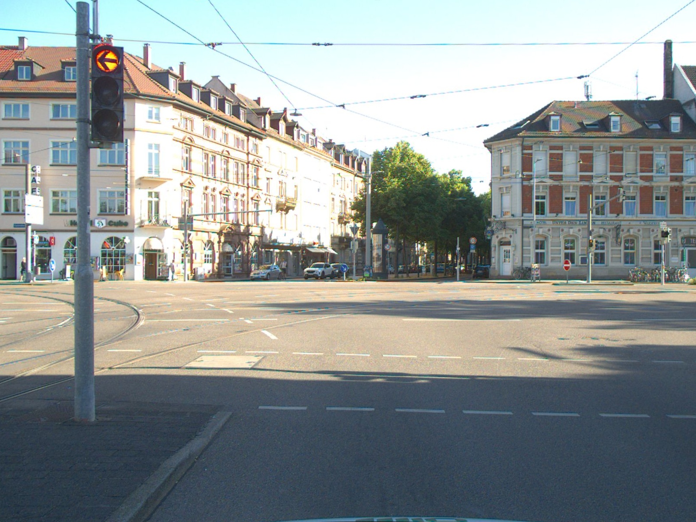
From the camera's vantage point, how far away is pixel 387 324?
15.6 meters

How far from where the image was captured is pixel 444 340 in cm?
1275

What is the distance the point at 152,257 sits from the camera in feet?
214

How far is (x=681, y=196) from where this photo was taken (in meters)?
57.1

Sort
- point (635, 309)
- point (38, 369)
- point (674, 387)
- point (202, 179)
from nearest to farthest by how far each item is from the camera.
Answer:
point (674, 387) < point (38, 369) < point (635, 309) < point (202, 179)

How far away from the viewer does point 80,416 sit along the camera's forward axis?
6.37 meters

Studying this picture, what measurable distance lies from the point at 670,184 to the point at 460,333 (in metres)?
50.2

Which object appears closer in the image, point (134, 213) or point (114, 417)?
point (114, 417)

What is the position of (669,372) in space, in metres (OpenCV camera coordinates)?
(4.46, 1.48, 9.60)

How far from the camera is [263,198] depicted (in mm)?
77142

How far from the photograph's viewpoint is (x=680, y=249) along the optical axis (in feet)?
187

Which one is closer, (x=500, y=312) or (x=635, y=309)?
(x=500, y=312)

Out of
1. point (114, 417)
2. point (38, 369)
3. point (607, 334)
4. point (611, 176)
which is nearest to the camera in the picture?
point (114, 417)

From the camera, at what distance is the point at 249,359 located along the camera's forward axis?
1002cm

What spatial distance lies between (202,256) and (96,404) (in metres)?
59.1

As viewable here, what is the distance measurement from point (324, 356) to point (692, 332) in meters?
8.51

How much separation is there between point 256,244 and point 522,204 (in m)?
30.6

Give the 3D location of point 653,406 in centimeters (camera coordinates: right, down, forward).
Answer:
(326, 148, 740)

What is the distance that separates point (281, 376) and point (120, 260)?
58233mm

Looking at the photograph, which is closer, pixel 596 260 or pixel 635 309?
pixel 635 309

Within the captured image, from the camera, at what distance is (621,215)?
57248mm

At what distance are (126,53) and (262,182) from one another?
71.3 meters

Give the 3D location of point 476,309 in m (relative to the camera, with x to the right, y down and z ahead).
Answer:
(3.65, 1.30, 19.90)
